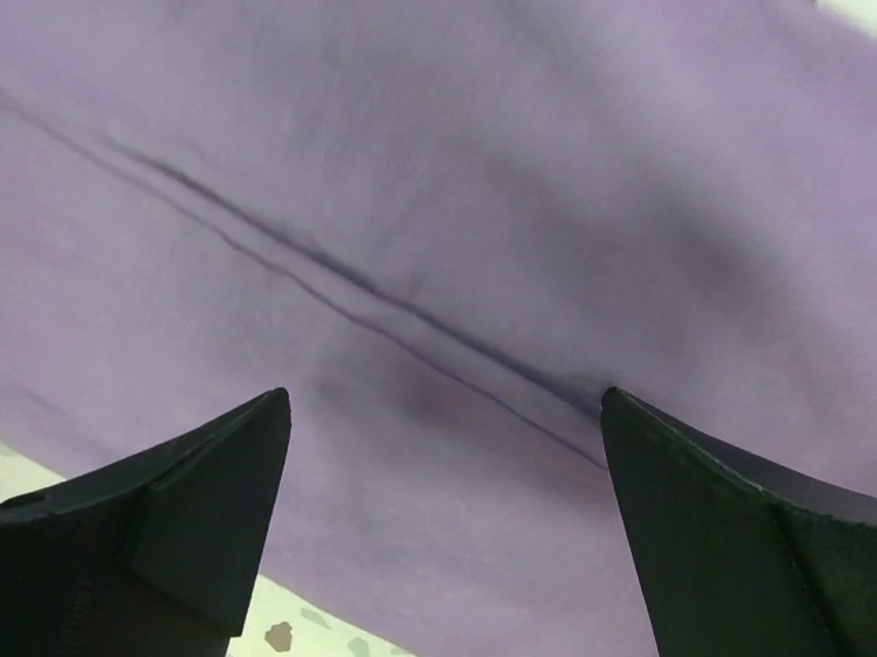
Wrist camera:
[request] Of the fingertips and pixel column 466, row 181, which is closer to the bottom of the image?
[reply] The fingertips.
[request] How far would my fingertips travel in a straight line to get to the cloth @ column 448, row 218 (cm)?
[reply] Approximately 5.0 centimeters.
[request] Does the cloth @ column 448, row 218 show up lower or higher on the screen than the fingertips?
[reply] Higher.
